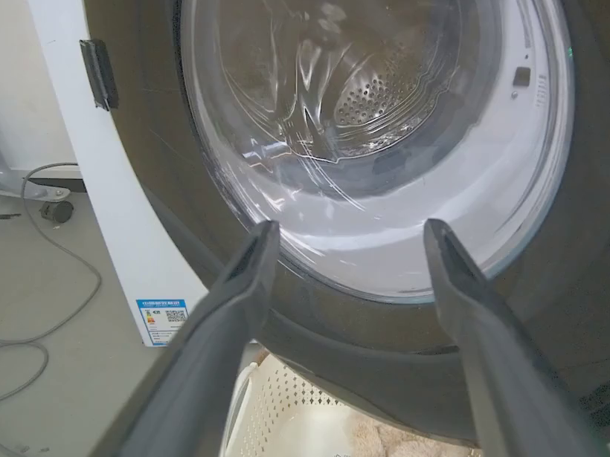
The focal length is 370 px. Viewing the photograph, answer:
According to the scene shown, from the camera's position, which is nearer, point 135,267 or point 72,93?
point 72,93

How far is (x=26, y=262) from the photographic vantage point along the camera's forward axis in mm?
886

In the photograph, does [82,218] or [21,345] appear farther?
[82,218]

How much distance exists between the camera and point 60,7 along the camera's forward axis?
346 mm

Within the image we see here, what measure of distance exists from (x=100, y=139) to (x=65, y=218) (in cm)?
71.0

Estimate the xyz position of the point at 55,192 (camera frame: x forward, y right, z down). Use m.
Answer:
(1.005, -0.632, -0.093)

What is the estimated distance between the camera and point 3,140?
1.017 meters

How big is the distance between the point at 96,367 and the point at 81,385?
0.034 meters

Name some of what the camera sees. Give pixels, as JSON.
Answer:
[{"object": "window", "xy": [376, 114]}]

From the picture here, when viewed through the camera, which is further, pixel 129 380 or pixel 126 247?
pixel 129 380

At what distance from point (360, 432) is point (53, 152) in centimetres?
104.6

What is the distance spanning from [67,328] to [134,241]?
13.80 inches

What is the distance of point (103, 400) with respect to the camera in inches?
24.26

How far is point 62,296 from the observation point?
0.799 meters

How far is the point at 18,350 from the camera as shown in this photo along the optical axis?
2.293 feet

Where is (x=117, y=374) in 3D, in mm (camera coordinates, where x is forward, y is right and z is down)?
(653, -306, 240)

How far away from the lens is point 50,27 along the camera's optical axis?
357 mm

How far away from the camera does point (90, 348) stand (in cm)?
69.8
